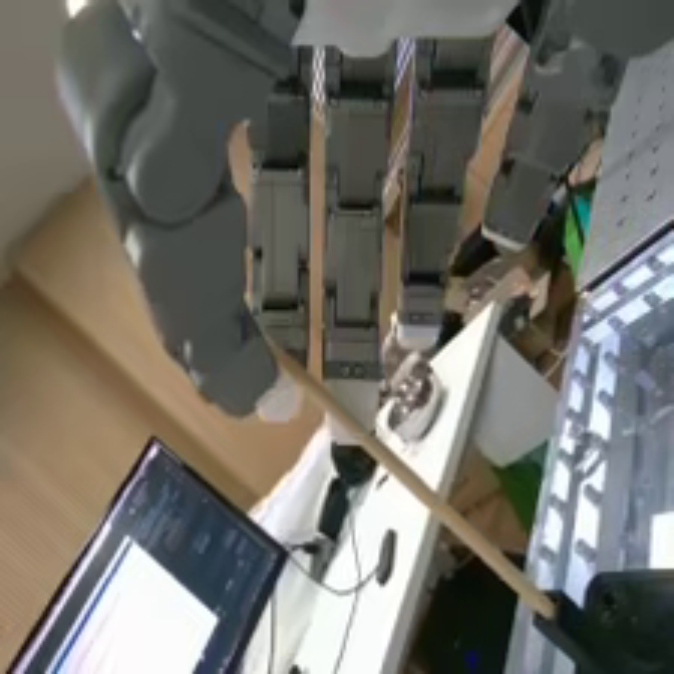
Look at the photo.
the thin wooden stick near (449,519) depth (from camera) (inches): 6
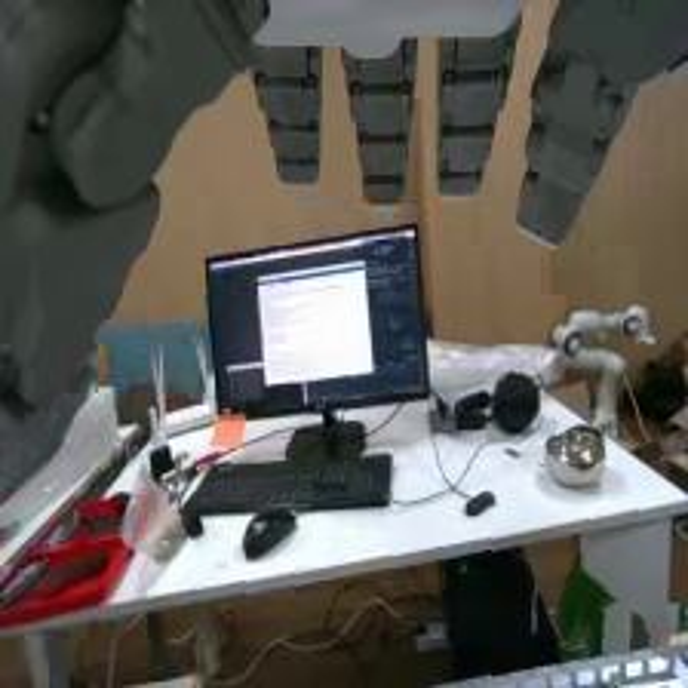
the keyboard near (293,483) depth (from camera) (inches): 36
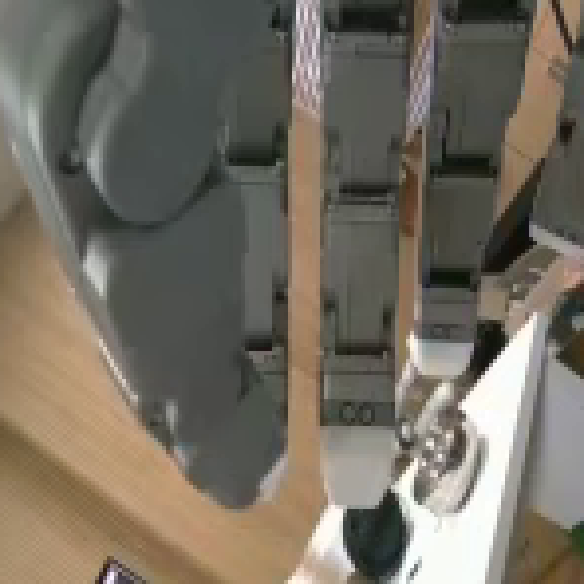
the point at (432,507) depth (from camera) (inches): 26
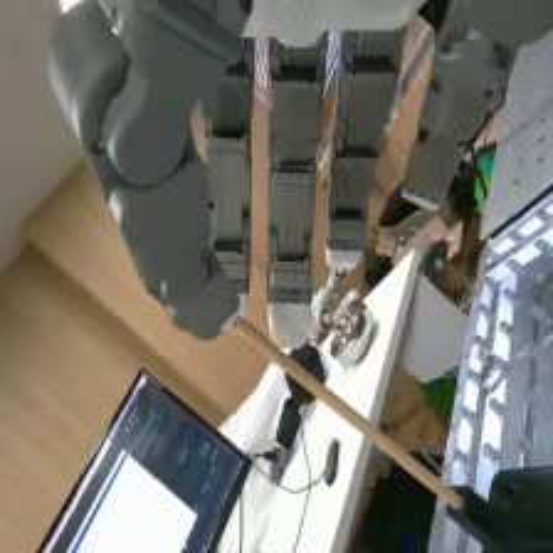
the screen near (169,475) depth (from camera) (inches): 30
